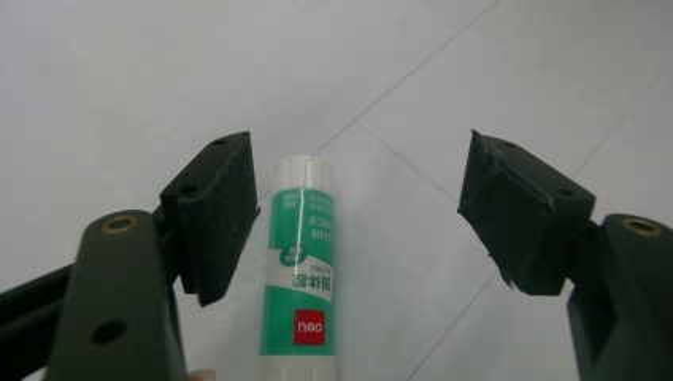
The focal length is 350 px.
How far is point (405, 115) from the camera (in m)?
0.17
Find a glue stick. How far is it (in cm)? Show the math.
Pixel: (297, 321)
Opposite edges: (267, 268), (332, 268)
Span in pixels = 332 − 267 = 65 px
Actual span ≈ 2.2 cm
Depth = focal length × actual span / span in pixels = 350 × 2.2 / 65 = 11.8 cm
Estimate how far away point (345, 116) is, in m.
0.17
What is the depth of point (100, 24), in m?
0.21
